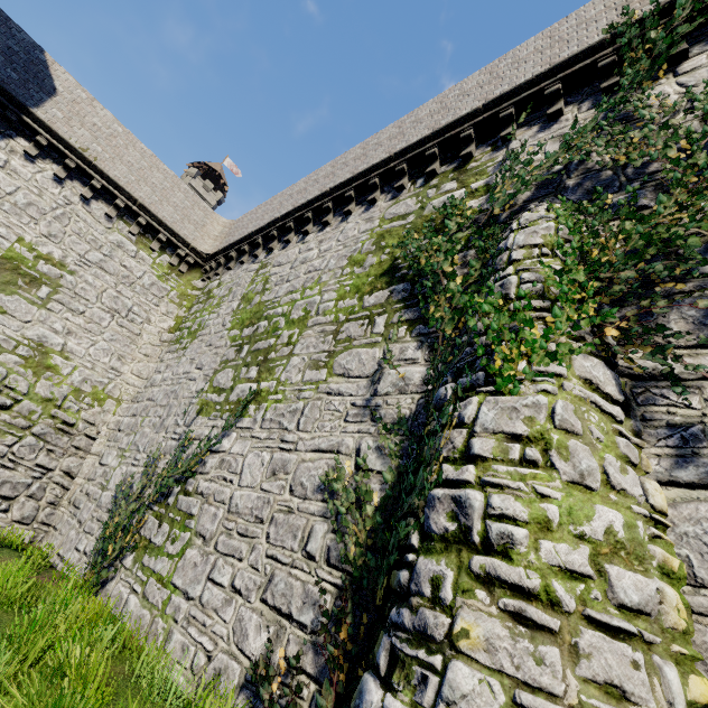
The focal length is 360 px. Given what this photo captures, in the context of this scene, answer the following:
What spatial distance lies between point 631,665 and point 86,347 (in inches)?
679

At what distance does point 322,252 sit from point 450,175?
4.34m

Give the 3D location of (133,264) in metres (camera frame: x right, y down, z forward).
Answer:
(-9.72, -3.94, 15.80)

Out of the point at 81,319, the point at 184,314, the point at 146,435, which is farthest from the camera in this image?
the point at 184,314

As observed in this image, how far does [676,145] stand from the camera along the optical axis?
5.72m

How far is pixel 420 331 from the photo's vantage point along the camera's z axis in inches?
270

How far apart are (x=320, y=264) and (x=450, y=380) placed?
7039 mm

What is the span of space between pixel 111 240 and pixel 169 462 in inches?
427

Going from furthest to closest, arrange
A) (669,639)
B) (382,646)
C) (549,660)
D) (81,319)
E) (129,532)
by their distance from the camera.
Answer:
(81,319) > (129,532) > (382,646) > (669,639) > (549,660)

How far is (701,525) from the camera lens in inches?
130

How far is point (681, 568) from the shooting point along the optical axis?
10.5 ft

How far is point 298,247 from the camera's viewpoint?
42.1ft

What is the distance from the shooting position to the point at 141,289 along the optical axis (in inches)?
628

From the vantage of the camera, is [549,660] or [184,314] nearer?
[549,660]

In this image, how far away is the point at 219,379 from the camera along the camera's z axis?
35.5 ft

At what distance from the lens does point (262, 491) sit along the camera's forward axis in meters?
7.03

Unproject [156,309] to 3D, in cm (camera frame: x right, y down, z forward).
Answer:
(-902, -203, 1633)

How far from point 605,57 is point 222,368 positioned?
39.3 ft

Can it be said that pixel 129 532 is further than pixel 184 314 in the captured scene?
No

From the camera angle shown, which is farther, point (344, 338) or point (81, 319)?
point (81, 319)

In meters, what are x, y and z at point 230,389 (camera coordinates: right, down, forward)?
(-3.48, 0.99, 10.08)

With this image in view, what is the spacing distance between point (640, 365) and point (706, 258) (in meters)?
1.58

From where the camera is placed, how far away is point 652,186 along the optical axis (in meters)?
5.57
